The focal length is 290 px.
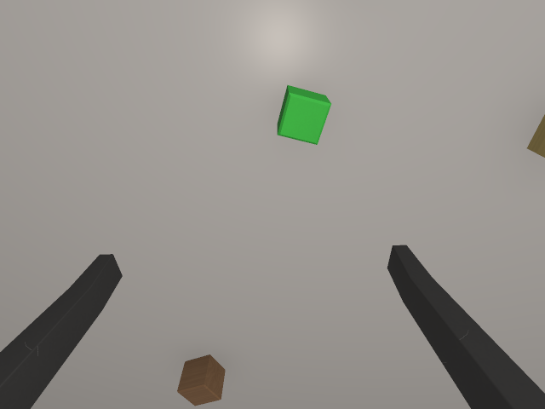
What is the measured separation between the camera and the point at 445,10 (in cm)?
14.9

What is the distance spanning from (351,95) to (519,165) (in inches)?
4.92

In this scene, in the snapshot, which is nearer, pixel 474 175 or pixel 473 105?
pixel 473 105

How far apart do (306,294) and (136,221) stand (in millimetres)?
154

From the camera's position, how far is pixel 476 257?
0.777ft

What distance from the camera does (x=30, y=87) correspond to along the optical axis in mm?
171

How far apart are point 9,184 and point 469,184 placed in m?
0.319

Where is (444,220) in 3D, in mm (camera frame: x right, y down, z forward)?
(127, 12, 218)

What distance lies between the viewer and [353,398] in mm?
359

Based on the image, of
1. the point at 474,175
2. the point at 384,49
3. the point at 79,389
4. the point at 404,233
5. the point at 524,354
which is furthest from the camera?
the point at 79,389

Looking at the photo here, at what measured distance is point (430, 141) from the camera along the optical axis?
0.609 feet

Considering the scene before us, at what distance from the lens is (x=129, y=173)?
199 millimetres

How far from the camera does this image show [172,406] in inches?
14.67

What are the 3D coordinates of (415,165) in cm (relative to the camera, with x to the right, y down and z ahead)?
(9.5, -2.6, 19.5)

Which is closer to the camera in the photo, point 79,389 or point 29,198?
point 29,198

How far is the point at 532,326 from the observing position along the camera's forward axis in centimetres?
28.3

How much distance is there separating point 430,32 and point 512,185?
0.122 m
